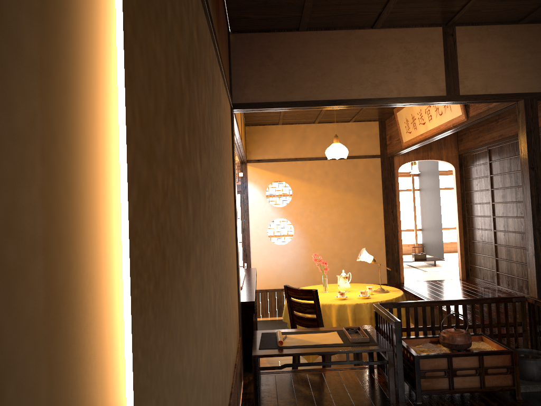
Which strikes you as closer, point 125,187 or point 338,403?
point 338,403

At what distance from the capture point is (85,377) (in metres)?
0.64

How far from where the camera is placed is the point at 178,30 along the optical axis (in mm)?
1172

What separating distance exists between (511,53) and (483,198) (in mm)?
3703

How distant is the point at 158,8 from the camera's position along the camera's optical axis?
93 cm

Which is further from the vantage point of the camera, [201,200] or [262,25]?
[262,25]

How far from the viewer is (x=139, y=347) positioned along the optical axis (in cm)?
68

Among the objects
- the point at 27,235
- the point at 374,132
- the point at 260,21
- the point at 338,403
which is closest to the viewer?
the point at 27,235

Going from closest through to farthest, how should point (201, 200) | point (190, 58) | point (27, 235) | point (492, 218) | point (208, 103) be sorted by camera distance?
point (27, 235)
point (190, 58)
point (201, 200)
point (208, 103)
point (492, 218)

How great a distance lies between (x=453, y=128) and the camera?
493 cm

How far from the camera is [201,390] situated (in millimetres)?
1303

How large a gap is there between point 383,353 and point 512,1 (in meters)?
2.57

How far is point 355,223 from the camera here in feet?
24.4

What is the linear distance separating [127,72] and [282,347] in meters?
2.63

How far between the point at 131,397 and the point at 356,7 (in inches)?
129

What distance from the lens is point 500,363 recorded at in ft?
9.49

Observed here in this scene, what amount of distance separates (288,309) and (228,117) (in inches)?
82.9

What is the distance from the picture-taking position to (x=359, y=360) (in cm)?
291

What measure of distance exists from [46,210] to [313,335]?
2949 millimetres

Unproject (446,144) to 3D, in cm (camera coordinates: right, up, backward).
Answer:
(284, 72, -755)

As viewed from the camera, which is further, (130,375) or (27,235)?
(130,375)

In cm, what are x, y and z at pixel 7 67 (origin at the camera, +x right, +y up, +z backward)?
(-26, 12, -46)

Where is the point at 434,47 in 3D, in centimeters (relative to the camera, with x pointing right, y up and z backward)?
(127, 110, -364)
